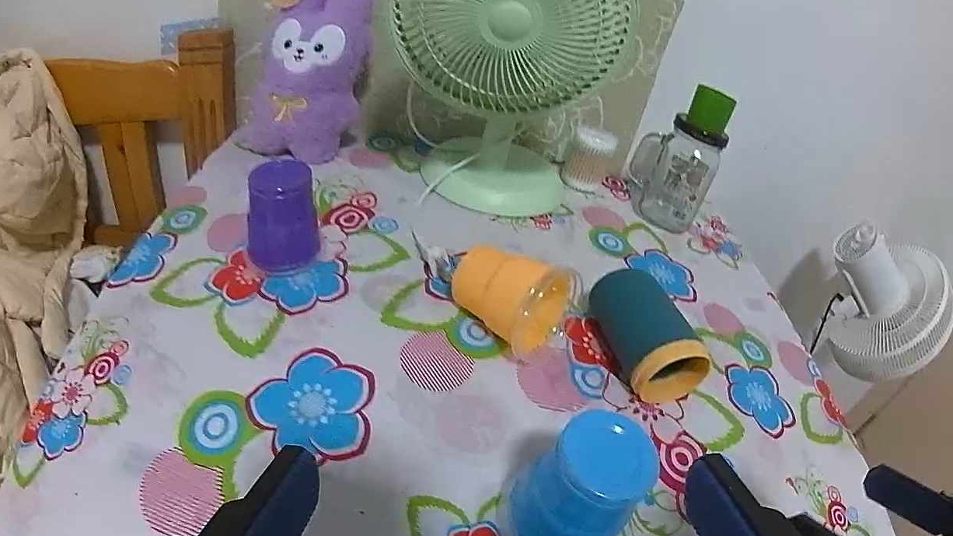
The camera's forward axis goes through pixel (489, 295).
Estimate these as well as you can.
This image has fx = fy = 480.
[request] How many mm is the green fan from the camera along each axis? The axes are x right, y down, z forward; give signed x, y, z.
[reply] (13, -224, 353)
